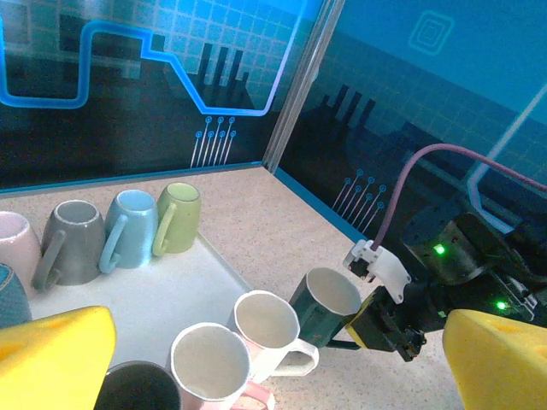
If a sideways scanning beam hits the black mug at (133, 384) after the dark green mug at (326, 301), is it travelling toward the left or right?
[1] right
[2] left
2
If y coordinates were measured upward from the bottom edge of the photo, which of the dark green mug at (326, 301) or the black mug at (133, 384) would have the larger y?
[1] the black mug
[2] the dark green mug
2
Where would you grab the black mug at (133, 384), its right or left side, to pull it out toward the nearest side edge of the image?
[1] left
[2] right
1
If a robot that mixes up left and right were told to grab the one on the left in this view, which of the task mug at (73, 241) or the dark green mug at (326, 301) would it grab?
[1] the dark green mug
[2] the task mug
1
Considering only the dark green mug at (326, 301) and the black mug at (133, 384), is the dark green mug at (326, 301) in the foreground or the background?
[1] the background
[2] the foreground
1
